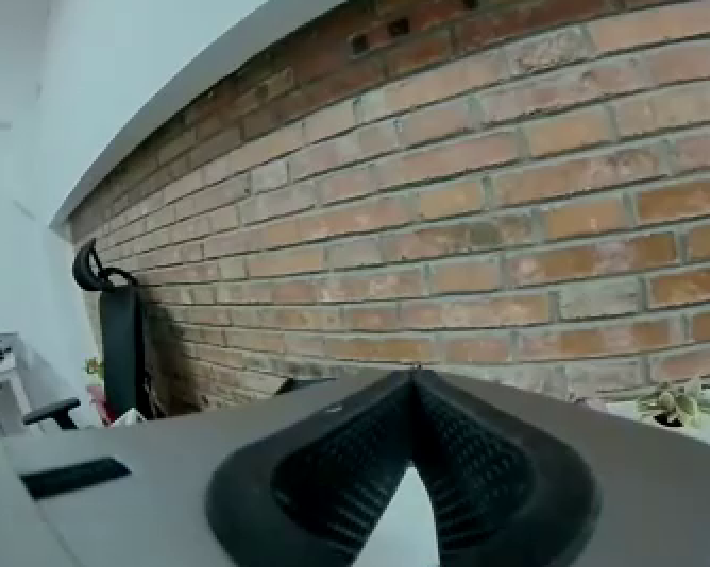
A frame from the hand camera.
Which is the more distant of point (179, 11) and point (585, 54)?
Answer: point (179, 11)
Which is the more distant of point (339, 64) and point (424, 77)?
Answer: point (339, 64)
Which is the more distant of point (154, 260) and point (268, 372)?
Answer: point (154, 260)
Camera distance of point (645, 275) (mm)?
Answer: 319 mm
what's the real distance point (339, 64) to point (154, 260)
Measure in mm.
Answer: 919 mm
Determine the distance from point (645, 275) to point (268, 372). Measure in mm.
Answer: 794 mm
